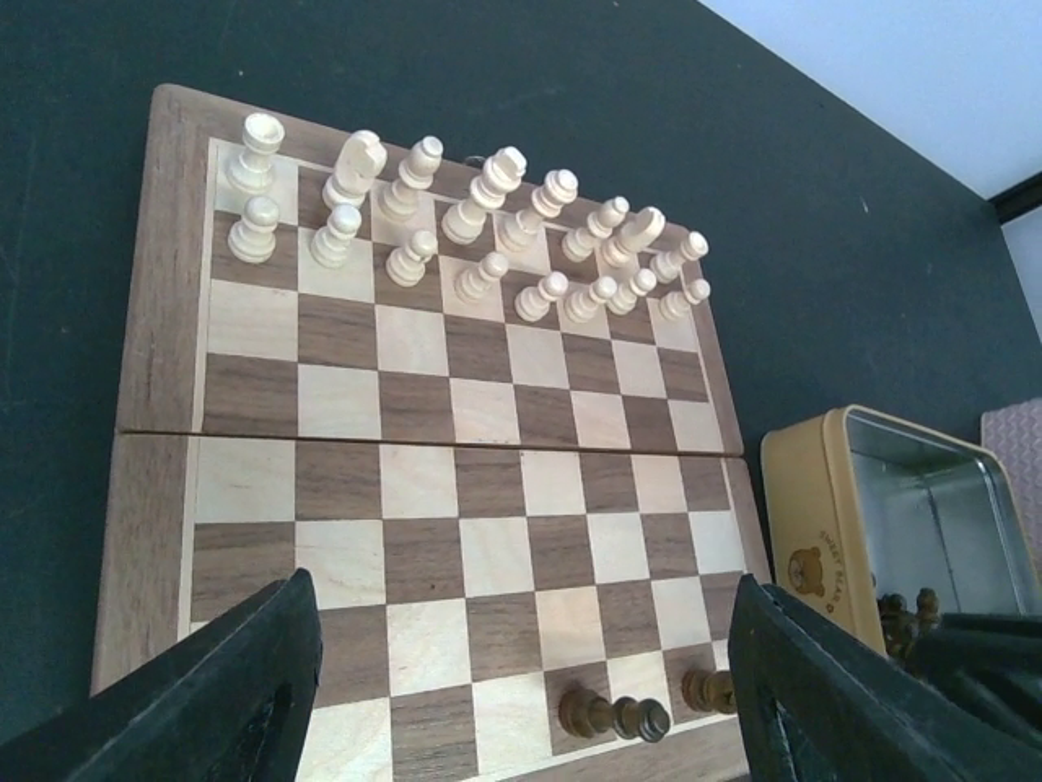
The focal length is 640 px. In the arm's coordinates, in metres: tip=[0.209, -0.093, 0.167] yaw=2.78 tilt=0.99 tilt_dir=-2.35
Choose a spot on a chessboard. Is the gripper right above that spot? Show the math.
Chessboard: pixel (512, 504)
Spot straight below the gripper: (298, 648)
Offset right in the picture ≈ 0.076 m
Offset up in the picture ≈ 0.059 m
Picture right, in the arm's axes = (cos(yaw), sin(yaw)) = (cos(2.78), sin(2.78)) = (-0.935, 0.354)
Picture up, in the arm's axes = (-sin(yaw), cos(yaw)) = (-0.354, -0.935)
Move = offset right · picture right + offset up · picture up = 0.076 · (-0.935, 0.354) + 0.059 · (-0.354, -0.935) = (-0.092, -0.028) m
New position = tip + move = (0.209, -0.093) + (-0.092, -0.028) = (0.117, -0.121) m
Distance to move = √((-0.092)² + (-0.028)²) = 0.096 m
Lined up (within 0.02 m)? 0.096 ≥ 0.02, so no
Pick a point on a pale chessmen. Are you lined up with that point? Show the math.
Pale chessmen: pixel (500, 175)
Spot straight below the gripper: (298, 648)
Offset right in the picture ≈ 0.041 m
Offset up in the picture ≈ 0.178 m
Picture right, in the arm's axes = (cos(yaw), sin(yaw)) = (cos(2.78), sin(2.78)) = (-0.935, 0.354)
Picture up, in the arm's axes = (-sin(yaw), cos(yaw)) = (-0.354, -0.935)
Move = offset right · picture right + offset up · picture up = 0.041 · (-0.935, 0.354) + 0.178 · (-0.354, -0.935) = (-0.101, -0.152) m
New position = tip + move = (0.209, -0.093) + (-0.101, -0.152) = (0.108, -0.245) m
Distance to move = √((-0.101)² + (-0.152)²) = 0.182 m
Lined up (within 0.02 m)? 0.182 ≥ 0.02, so no
